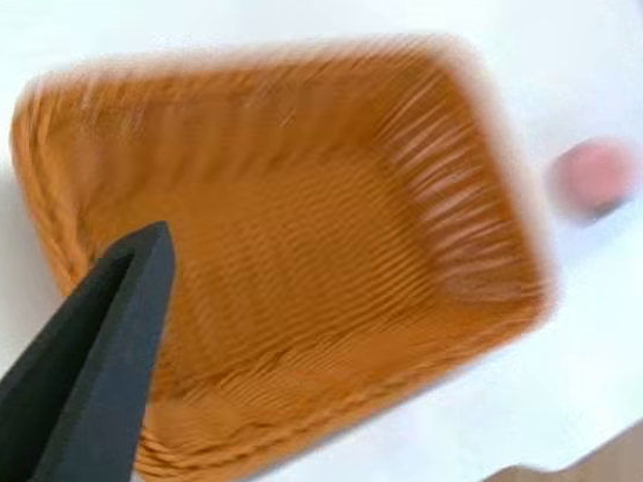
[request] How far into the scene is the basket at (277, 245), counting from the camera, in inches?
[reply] Looks like 19.3 inches.
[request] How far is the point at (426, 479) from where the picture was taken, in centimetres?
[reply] It's 50.5 centimetres away.
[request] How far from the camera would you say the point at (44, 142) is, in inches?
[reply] It's roughly 13.8 inches from the lens.
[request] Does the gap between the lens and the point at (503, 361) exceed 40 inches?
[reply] no
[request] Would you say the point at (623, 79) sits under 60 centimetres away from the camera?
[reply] no
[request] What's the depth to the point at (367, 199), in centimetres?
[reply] Maybe 53.7 centimetres.
